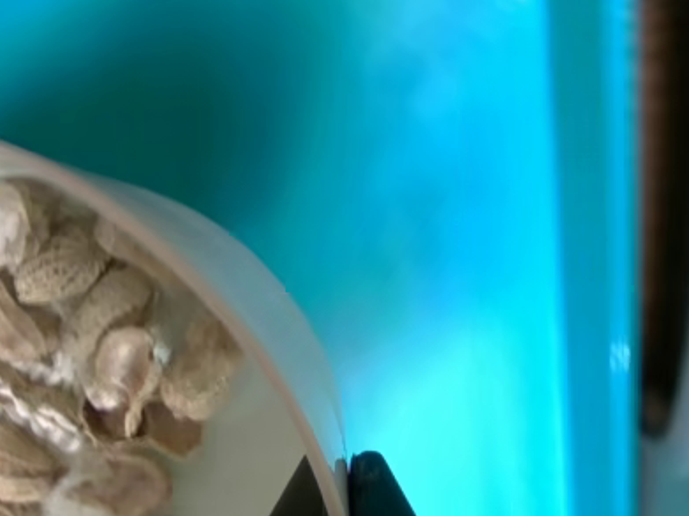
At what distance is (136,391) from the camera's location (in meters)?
0.120

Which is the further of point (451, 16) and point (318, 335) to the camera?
point (318, 335)

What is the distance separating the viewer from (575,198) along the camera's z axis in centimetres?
15.8

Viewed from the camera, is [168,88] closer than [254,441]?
No

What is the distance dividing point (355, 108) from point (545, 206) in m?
0.061

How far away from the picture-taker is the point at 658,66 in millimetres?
141

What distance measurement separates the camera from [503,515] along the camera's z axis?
210 mm

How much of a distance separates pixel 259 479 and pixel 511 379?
0.101m

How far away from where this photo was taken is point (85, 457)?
4.82 inches

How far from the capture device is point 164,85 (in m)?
0.147

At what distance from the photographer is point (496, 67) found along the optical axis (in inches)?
5.85

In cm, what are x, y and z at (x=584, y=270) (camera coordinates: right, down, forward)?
(6.9, 0.4, 16.5)

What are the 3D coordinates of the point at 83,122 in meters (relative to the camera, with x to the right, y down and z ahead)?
(-0.068, -0.035, 0.150)

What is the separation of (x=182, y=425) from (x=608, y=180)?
0.399 ft

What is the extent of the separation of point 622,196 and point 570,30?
45 mm

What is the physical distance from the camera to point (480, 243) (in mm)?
167

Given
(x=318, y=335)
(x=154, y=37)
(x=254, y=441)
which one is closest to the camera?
(x=254, y=441)

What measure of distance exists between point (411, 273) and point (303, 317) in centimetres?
3.5

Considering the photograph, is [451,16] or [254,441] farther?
[451,16]

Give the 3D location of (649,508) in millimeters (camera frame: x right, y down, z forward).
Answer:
(102, 84, 189)

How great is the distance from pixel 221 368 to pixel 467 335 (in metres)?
0.089

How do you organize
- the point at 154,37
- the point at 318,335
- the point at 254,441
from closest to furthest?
the point at 254,441
the point at 154,37
the point at 318,335

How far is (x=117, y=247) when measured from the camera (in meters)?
0.117
